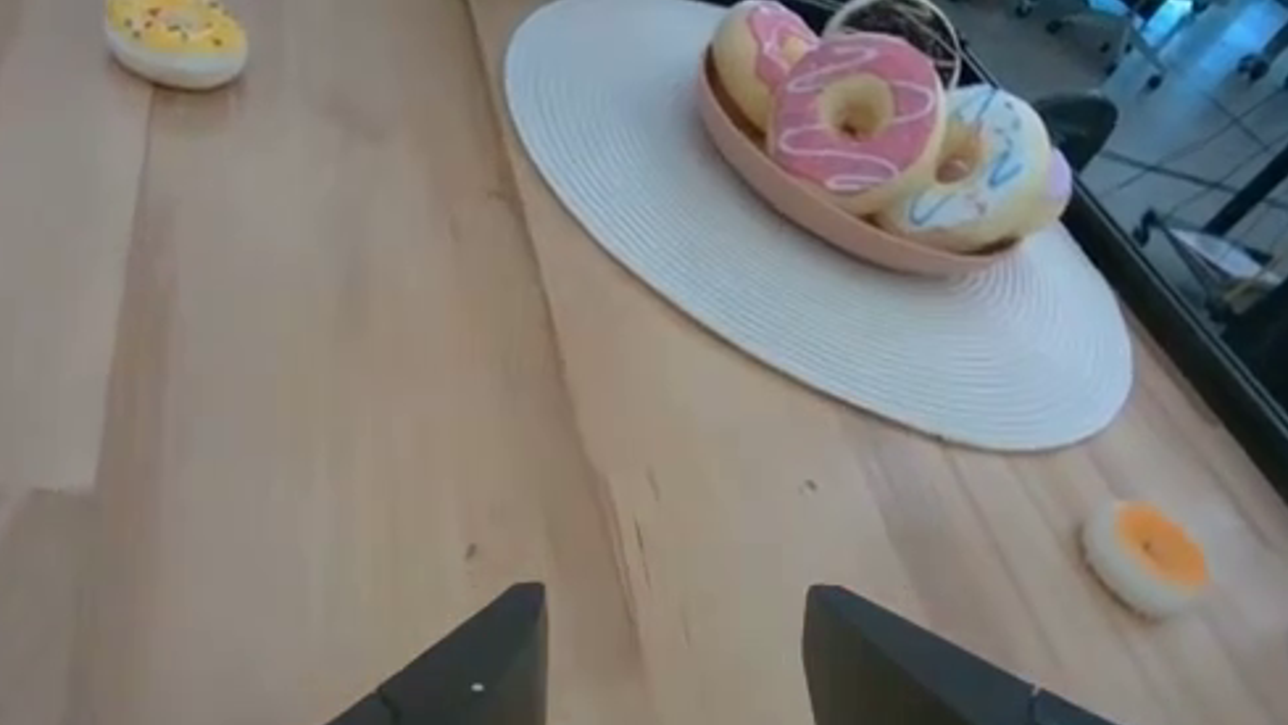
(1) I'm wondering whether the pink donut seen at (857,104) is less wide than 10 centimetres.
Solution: Yes.
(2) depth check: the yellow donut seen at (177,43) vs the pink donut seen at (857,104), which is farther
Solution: The pink donut.
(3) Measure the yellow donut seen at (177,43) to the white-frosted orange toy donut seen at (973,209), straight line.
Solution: 33.9 centimetres.
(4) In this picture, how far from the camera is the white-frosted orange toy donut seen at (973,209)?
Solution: 39.7 centimetres.
